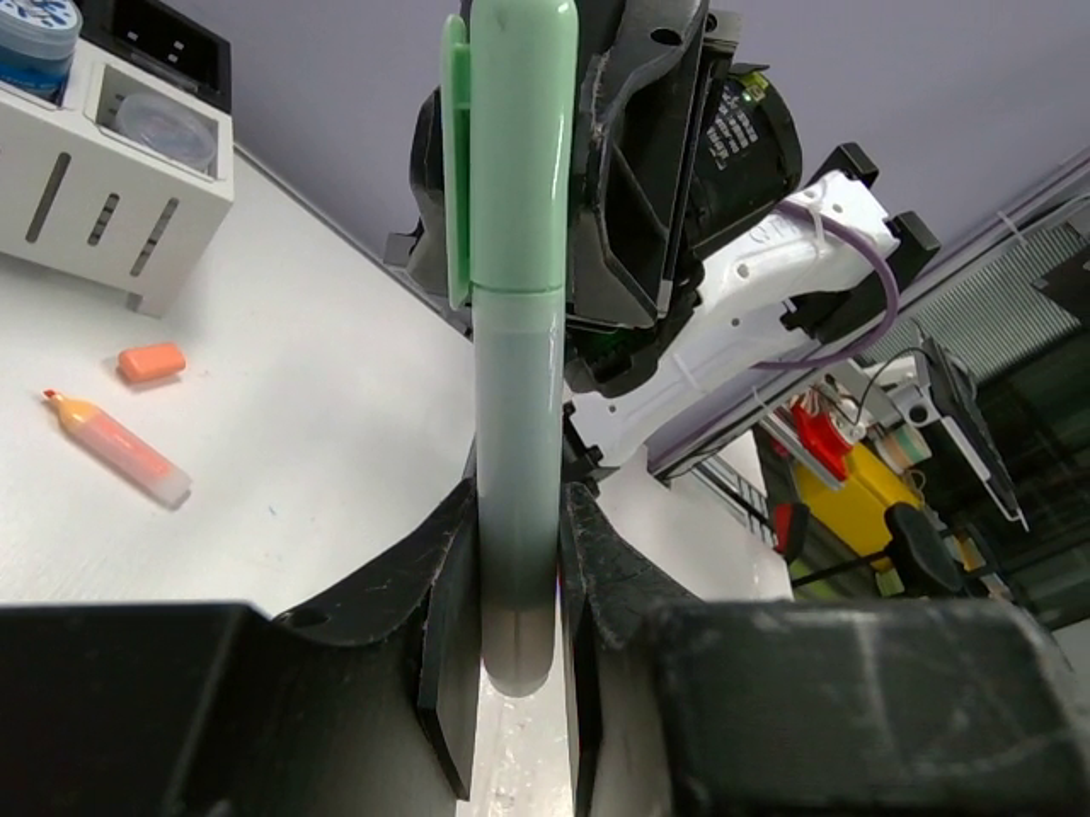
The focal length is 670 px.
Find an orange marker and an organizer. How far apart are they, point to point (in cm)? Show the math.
Orange marker: pixel (86, 421), depth: about 42.0 cm
Organizer: pixel (96, 208), depth: about 43.1 cm
Offset in the image plane: about 13.9 cm
Depth offset = 43.1 - 42.0 = 1.1 cm
Straight-line distance = sqrt(offset in the image plane^2 + depth offset^2) = sqrt(13.9^2 + 1.1^2) = 13.9 cm
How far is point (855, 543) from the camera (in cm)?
375.4
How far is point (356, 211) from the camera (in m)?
0.798
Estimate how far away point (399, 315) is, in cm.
74.9
